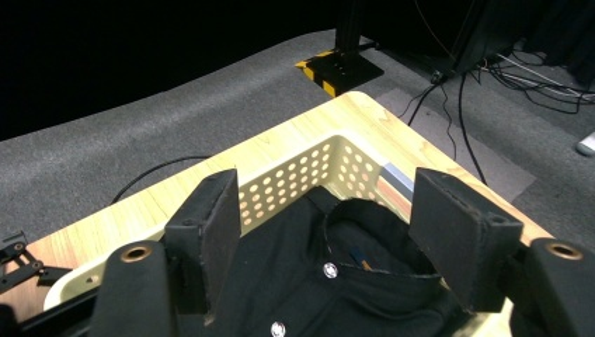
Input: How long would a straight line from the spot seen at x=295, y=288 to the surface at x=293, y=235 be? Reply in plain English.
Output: The estimated distance from the surface at x=293, y=235 to the spot seen at x=295, y=288 is 5.6 centimetres.
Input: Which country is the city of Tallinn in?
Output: Tallinn is in Estonia.
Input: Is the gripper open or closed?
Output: The gripper is open, with a wide gap between its two jaws.
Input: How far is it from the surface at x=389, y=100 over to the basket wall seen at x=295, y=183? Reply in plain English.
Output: Taking depth into account, the surface at x=389, y=100 and the basket wall seen at x=295, y=183 are 132.9 centimetres apart.
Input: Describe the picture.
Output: A gripper's dark jaws are above a cream container with holes in its side, holding black fabric with shiny round fasteners, on a light table over a grey carpeted floor with cables.
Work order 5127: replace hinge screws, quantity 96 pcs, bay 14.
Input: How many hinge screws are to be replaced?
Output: The work order lists 96 pcs of hinge screws.
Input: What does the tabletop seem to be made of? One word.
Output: Wood
